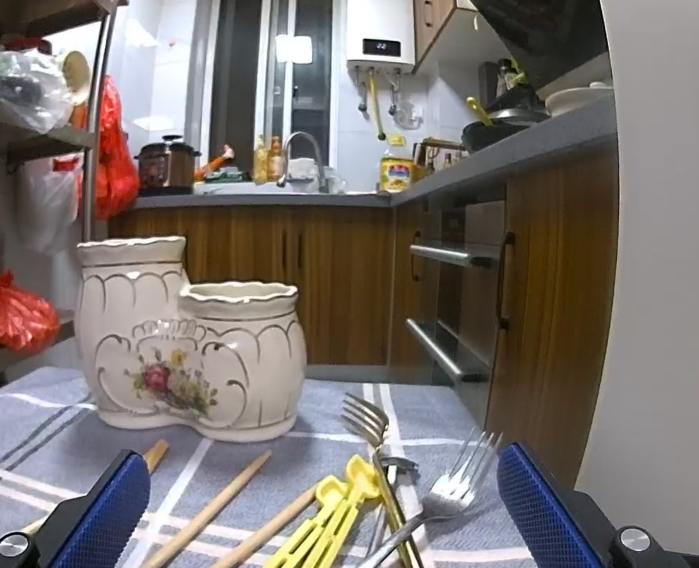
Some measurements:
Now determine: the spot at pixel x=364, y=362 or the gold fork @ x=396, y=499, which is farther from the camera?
spot at pixel x=364, y=362
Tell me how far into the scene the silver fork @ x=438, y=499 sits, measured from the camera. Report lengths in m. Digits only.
0.192
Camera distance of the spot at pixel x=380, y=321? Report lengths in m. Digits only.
1.767
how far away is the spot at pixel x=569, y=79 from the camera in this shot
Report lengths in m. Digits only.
1.228
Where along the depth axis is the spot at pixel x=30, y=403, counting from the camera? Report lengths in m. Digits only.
0.282
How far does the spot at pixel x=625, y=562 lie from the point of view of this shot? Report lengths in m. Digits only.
0.055
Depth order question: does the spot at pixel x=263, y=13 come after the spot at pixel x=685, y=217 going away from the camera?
yes
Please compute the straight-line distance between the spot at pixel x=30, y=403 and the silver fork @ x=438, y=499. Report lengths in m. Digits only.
0.325
